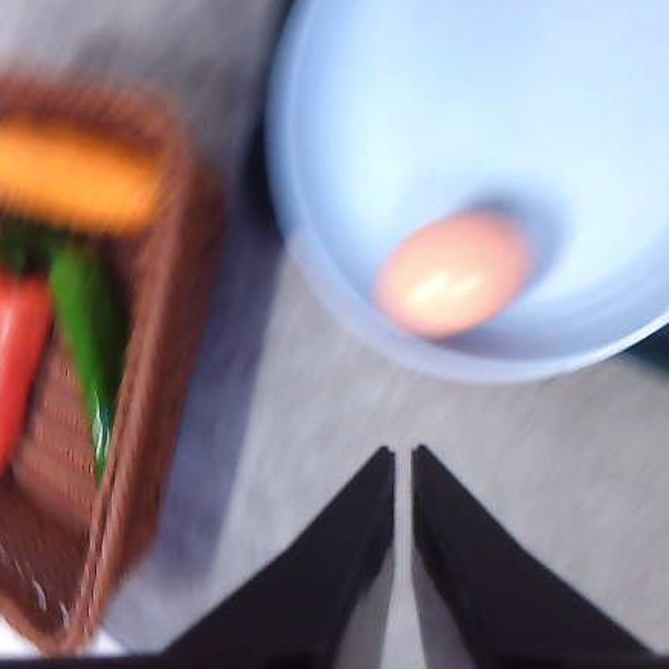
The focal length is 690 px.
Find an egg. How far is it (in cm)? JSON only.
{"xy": [453, 274], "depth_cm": 24.4}
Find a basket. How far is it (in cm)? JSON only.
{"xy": [42, 542], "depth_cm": 41.9}
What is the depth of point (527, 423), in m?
0.281
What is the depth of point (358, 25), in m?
0.294
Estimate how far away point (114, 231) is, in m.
0.393
